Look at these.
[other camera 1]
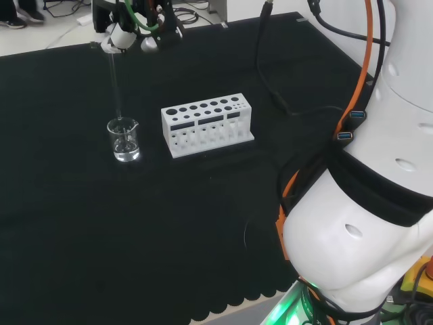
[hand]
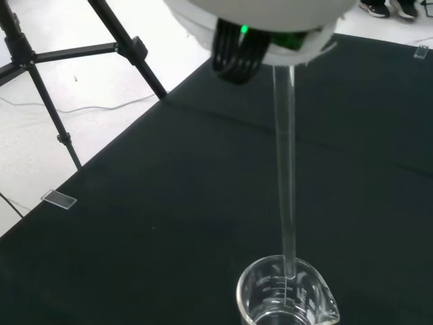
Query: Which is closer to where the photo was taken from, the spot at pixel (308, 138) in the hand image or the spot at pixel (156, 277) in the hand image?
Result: The spot at pixel (156, 277) in the hand image
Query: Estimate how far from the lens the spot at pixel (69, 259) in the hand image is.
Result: 0.462 metres
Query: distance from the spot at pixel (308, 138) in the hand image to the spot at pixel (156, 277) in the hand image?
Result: 0.290 metres
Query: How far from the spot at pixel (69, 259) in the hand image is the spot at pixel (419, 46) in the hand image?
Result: 0.688 metres
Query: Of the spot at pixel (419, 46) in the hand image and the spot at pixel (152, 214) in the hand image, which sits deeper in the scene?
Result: The spot at pixel (419, 46) in the hand image
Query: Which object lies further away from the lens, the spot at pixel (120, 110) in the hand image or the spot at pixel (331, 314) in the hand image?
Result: The spot at pixel (120, 110) in the hand image
